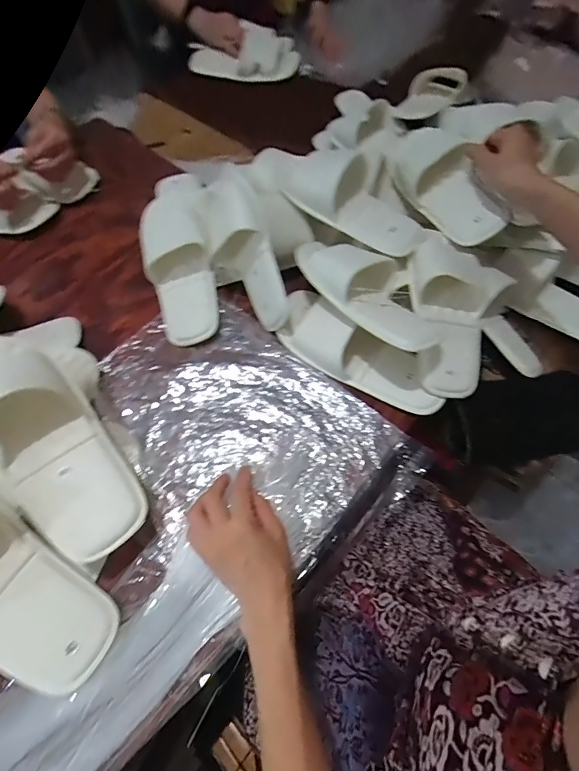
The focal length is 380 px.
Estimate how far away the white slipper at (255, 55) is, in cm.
100.7
